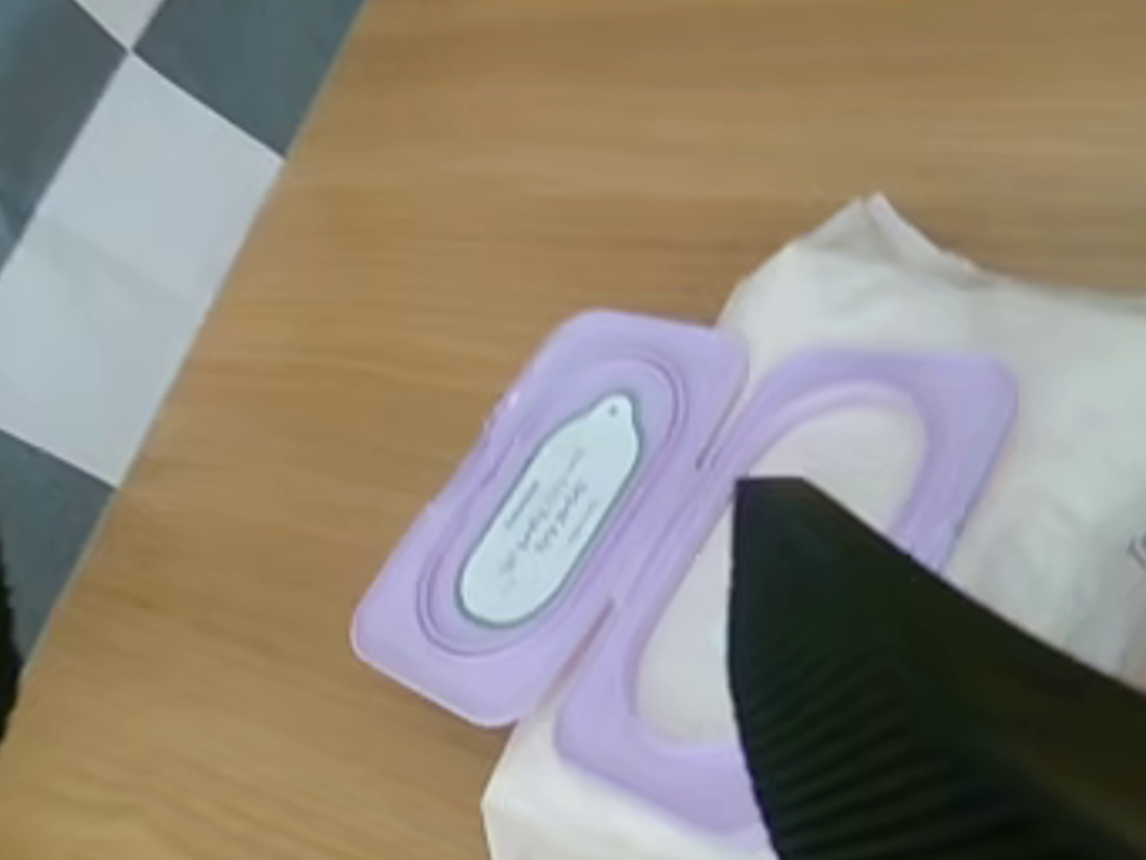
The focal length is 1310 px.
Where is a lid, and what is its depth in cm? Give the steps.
Location: (505, 572)
Edges: (422, 693), (686, 324)
Size in pixels = sqrt((686 - 422)^2 + (693 - 324)^2) = 454 px
True size: about 11.0 cm
Distance from the camera = focal length * true size / size in pixels = 1310 * 11.0 / 454 = 31.7 cm
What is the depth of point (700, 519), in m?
0.284
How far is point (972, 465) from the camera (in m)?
0.262
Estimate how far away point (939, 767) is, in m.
0.075
